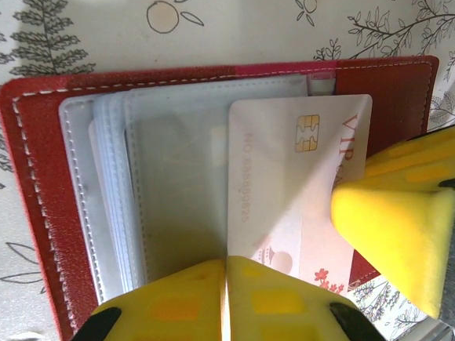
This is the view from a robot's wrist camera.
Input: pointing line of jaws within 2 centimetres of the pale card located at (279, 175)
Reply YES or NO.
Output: NO
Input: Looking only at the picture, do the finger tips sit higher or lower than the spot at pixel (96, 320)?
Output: higher
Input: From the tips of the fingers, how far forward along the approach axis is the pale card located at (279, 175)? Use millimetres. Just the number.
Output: 13
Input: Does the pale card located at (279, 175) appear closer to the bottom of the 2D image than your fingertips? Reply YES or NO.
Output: NO
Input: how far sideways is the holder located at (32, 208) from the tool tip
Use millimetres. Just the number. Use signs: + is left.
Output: +46
